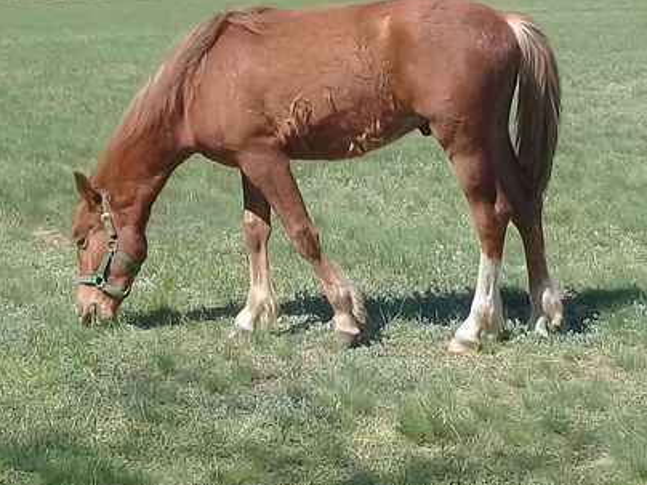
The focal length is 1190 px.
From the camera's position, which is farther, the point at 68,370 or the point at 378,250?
the point at 378,250

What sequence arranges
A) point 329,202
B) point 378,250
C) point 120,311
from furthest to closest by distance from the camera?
point 329,202 → point 378,250 → point 120,311

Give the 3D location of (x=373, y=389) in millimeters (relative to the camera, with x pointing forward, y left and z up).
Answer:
(5557, -235, -686)

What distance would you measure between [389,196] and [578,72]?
36.8 ft

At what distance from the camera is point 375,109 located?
619 centimetres

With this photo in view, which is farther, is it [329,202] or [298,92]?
[329,202]

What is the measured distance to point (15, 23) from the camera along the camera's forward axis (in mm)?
39423

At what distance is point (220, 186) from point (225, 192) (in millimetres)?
335

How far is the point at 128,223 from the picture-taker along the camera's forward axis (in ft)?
21.6

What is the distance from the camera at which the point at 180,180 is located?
11.6m

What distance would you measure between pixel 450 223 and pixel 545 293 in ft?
9.79

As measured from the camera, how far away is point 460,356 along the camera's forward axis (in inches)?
240

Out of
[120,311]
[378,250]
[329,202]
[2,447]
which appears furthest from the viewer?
[329,202]

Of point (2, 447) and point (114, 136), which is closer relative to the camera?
point (2, 447)

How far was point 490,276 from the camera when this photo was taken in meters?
6.19

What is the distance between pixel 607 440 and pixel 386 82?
224 centimetres

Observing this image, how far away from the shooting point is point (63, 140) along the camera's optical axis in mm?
13849

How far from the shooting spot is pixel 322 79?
617 centimetres

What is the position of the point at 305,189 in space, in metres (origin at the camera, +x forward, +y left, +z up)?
(11.16, 0.17, 0.50)

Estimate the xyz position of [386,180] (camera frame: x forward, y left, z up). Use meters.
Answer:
(11.46, -0.61, 0.60)

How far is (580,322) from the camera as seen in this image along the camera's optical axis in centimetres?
666

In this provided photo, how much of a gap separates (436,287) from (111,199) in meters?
2.20

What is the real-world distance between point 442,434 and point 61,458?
1.55m
